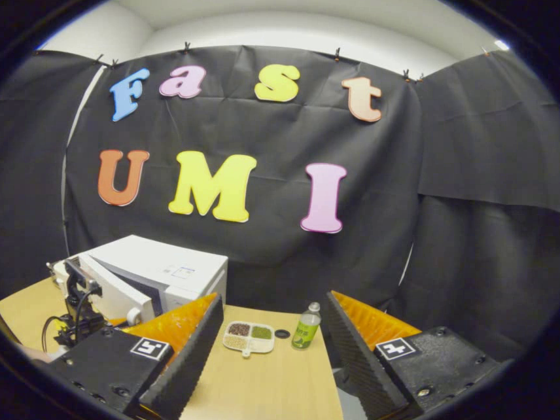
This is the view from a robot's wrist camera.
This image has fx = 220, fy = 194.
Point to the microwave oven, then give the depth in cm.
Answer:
(174, 272), 50.2 centimetres
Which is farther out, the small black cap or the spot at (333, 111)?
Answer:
the spot at (333, 111)
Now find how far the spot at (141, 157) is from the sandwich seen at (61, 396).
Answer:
sandwich not found
